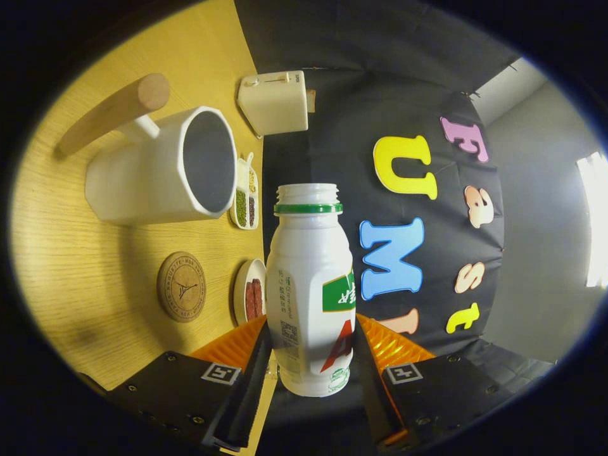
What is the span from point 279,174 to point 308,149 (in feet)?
0.536

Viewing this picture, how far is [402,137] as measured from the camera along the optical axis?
0.774 metres

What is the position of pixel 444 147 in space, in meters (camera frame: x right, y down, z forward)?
(0.686, -0.471, 0.779)

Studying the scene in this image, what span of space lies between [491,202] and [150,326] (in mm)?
1357

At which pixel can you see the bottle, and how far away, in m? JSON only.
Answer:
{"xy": [310, 285], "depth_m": 0.095}

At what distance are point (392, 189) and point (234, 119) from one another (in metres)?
0.656

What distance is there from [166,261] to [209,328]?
13.4 cm

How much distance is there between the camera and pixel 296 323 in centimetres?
9.8

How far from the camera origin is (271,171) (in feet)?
2.530

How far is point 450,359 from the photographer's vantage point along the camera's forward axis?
2.27 inches

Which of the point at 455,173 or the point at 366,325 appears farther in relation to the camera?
the point at 455,173

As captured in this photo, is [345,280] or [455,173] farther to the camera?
[455,173]

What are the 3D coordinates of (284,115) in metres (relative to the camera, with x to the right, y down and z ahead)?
(-0.052, -0.324, 0.449)

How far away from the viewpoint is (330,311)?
99mm

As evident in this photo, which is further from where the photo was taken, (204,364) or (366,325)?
(366,325)

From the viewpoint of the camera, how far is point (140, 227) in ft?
0.474

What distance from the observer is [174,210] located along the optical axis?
0.287 ft

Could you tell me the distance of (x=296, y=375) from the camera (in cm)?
10.5
